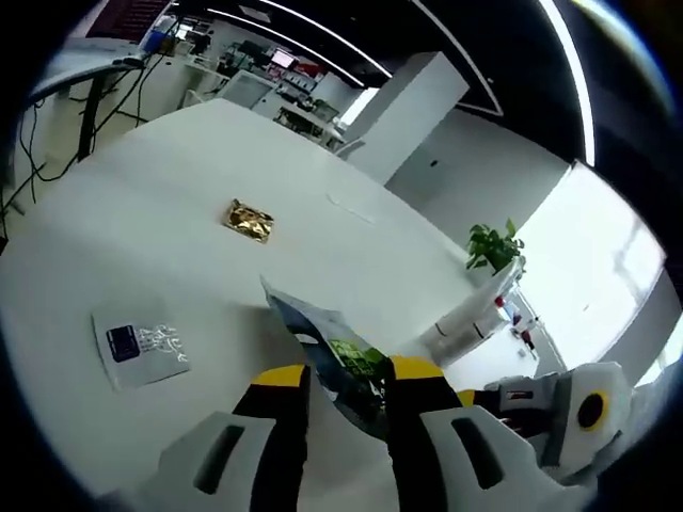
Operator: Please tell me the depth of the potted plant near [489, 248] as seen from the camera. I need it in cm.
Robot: 92.5
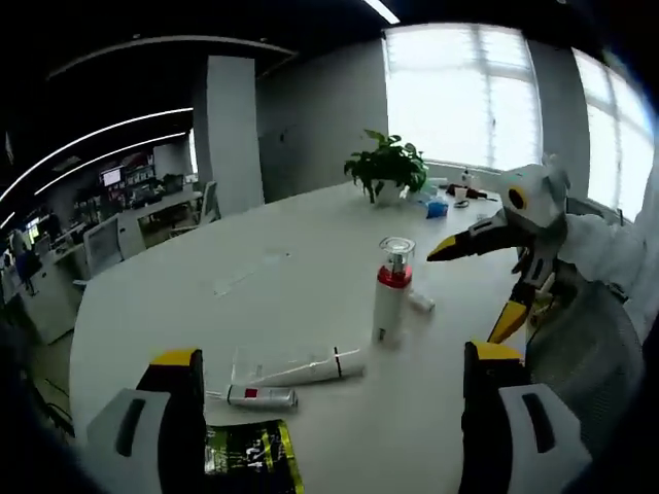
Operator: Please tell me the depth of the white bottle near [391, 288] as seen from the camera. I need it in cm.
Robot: 24.8
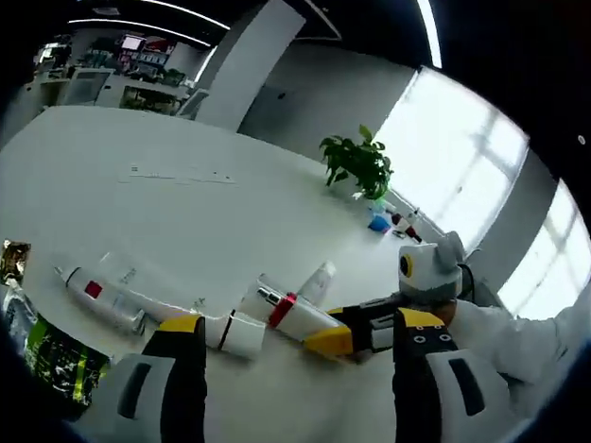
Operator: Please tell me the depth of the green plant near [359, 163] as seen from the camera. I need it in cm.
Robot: 83.5
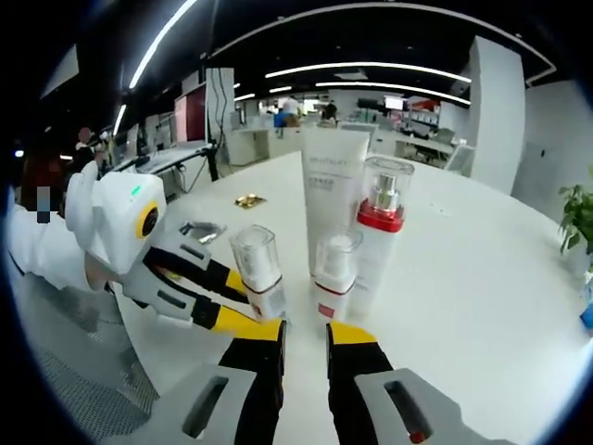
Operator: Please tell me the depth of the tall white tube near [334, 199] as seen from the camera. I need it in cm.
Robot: 16.2
